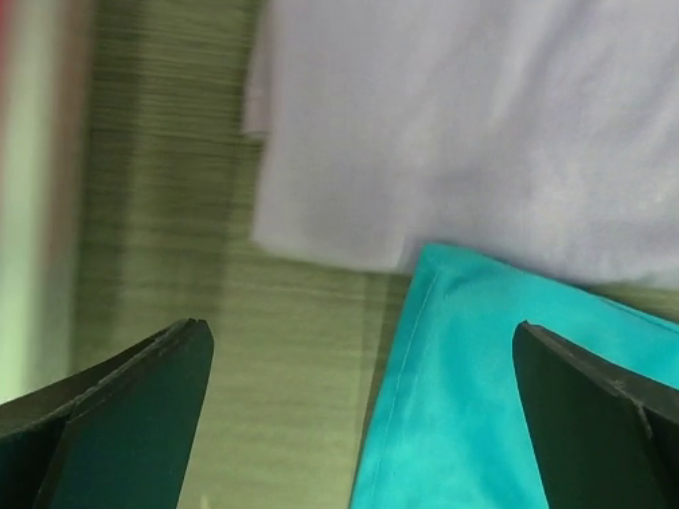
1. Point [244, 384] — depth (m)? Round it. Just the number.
0.26
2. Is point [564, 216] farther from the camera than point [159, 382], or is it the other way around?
point [564, 216]
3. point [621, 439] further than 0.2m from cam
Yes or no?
No.
